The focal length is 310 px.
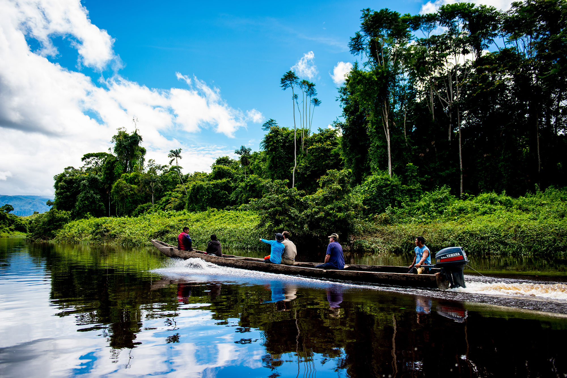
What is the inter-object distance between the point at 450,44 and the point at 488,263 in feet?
60.2

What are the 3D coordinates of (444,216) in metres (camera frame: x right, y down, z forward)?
(9.43, 1.61, 18.17)

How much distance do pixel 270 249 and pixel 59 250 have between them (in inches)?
558

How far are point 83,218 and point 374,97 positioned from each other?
40334mm

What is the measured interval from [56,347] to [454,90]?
1051 inches

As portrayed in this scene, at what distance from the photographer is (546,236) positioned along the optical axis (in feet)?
38.0

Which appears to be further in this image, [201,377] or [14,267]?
[14,267]

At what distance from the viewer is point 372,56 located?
81.1ft

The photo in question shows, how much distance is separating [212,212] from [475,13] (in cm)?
2675

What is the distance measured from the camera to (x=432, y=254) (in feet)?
44.8

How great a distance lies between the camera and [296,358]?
3311 millimetres

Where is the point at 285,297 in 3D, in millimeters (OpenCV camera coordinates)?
(43, 2179, 6242)

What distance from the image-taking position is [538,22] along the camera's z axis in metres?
18.8

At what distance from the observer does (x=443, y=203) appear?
66.5ft

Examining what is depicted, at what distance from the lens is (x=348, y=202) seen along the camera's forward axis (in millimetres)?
17328

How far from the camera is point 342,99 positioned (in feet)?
91.1

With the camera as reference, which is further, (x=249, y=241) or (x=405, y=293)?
(x=249, y=241)

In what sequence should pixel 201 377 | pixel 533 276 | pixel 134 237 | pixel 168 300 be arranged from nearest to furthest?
pixel 201 377 < pixel 168 300 < pixel 533 276 < pixel 134 237

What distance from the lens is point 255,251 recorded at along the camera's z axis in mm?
18266

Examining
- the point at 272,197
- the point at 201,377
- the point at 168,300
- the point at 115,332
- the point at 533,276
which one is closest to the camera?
the point at 201,377

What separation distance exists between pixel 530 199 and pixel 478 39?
11853mm

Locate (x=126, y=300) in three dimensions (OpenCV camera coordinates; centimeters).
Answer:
(-302, 215, 600)

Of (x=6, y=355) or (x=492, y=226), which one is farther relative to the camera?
(x=492, y=226)
